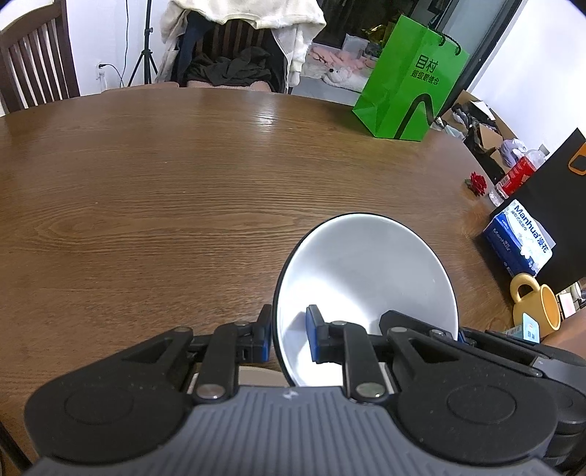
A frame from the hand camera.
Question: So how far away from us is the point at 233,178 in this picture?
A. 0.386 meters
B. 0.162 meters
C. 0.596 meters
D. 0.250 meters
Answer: A. 0.386 meters

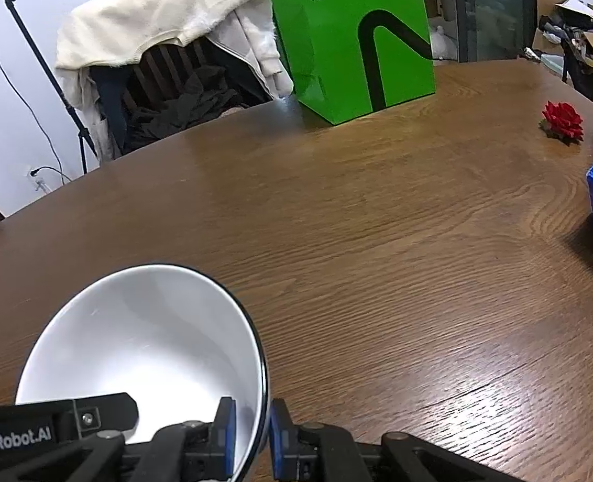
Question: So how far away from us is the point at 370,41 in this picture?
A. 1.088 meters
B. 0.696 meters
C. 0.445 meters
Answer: C. 0.445 meters

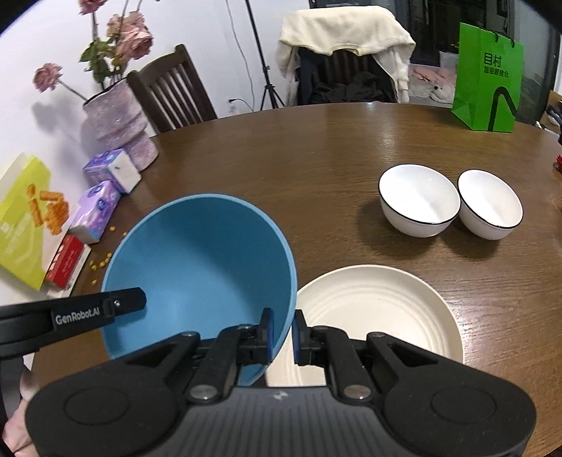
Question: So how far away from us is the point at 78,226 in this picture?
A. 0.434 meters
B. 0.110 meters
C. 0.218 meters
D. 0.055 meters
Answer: A. 0.434 meters

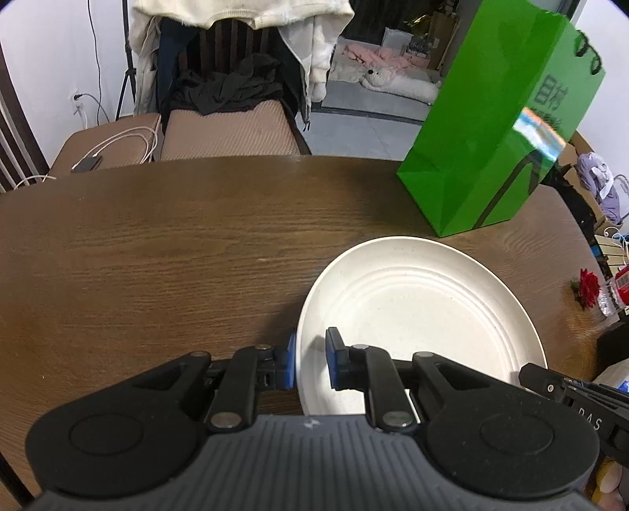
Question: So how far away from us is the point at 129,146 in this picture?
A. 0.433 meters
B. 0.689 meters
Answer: B. 0.689 meters

